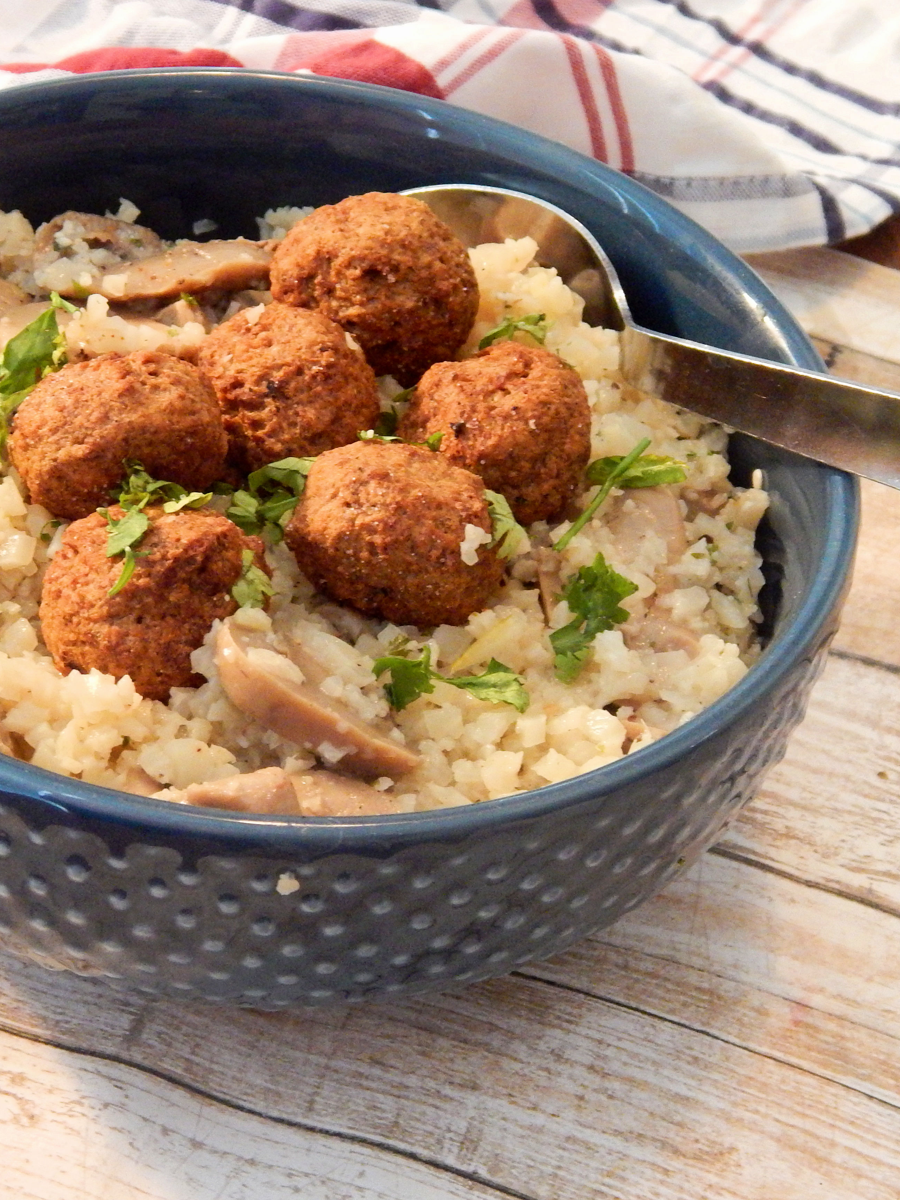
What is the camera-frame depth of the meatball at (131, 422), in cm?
48.7
